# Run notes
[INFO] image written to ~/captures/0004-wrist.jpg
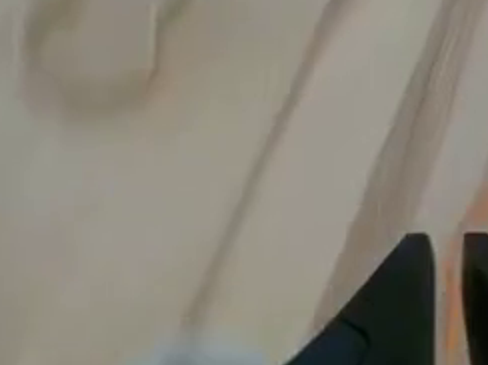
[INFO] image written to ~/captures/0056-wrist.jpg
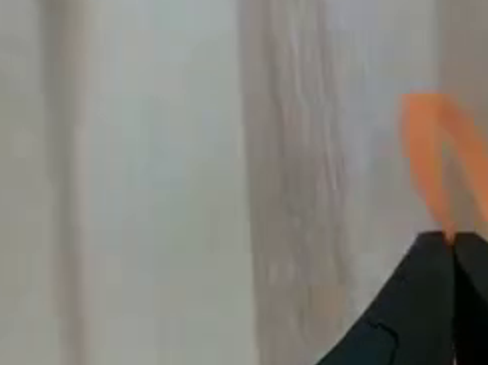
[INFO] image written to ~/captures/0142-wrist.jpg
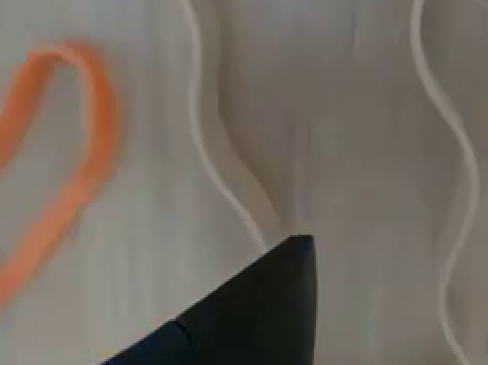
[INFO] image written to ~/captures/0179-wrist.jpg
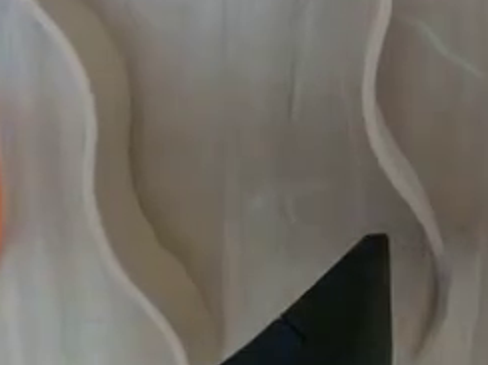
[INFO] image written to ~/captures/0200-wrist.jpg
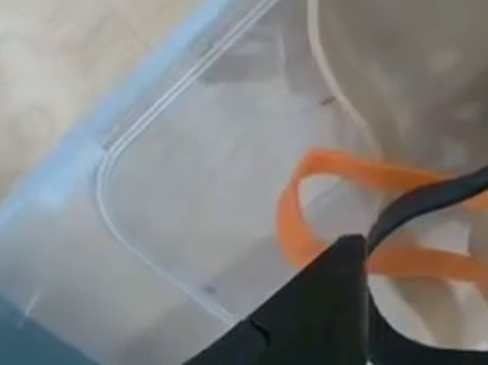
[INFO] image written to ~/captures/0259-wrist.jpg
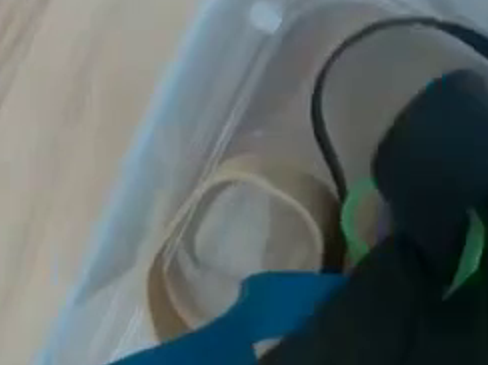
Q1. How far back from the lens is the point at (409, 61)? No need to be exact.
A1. 154 millimetres

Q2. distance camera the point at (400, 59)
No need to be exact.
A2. 153 millimetres

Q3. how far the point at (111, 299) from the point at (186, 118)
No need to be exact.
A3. 53 millimetres

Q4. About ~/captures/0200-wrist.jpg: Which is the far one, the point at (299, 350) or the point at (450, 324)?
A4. the point at (450, 324)

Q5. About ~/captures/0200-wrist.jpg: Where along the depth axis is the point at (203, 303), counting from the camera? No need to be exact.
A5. 181 millimetres

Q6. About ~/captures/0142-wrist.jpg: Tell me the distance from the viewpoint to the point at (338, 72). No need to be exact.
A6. 131 millimetres

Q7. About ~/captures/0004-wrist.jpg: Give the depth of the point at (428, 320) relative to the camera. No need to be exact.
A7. 74 millimetres

